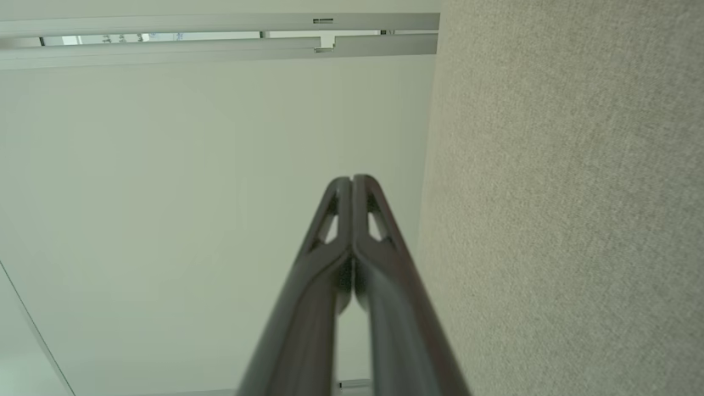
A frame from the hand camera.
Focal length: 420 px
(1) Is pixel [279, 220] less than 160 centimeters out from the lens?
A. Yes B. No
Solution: A
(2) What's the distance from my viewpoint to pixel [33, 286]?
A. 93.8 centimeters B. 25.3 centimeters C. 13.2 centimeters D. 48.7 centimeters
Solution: A
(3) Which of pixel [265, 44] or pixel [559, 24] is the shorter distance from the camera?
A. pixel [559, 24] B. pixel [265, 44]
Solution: A
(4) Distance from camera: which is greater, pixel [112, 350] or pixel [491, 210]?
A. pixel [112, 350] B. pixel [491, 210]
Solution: A
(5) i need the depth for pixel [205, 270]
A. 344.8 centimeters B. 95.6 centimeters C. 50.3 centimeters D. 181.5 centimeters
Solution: B
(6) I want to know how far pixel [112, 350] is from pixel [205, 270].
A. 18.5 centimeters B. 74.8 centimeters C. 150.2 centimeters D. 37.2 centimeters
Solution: D
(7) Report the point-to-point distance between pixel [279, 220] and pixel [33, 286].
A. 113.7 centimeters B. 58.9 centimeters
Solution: B
